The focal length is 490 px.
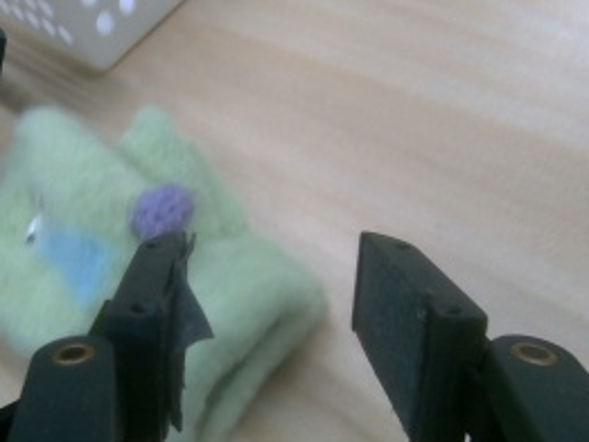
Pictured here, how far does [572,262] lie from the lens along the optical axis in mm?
154

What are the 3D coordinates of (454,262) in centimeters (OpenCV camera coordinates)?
(4.9, 1.3, 15.9)

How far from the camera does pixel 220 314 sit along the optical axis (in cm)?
12.1

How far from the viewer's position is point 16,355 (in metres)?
0.166

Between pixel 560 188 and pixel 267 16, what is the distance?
14.6 cm

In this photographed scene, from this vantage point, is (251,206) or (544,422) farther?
(251,206)

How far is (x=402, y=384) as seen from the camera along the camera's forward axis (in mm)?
81

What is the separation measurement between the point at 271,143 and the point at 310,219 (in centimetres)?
3.9

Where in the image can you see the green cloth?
[122,262]

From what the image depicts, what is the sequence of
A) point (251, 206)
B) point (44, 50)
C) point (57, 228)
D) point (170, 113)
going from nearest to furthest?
point (57, 228)
point (251, 206)
point (170, 113)
point (44, 50)

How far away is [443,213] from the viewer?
0.553ft

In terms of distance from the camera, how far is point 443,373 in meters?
0.075

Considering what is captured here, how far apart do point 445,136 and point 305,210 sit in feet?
0.185

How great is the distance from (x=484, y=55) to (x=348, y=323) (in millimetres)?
119

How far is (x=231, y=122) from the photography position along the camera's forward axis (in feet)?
0.672

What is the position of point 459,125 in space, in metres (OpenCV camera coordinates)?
(0.058, -0.034, 0.186)

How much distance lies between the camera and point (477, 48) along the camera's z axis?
0.202 metres
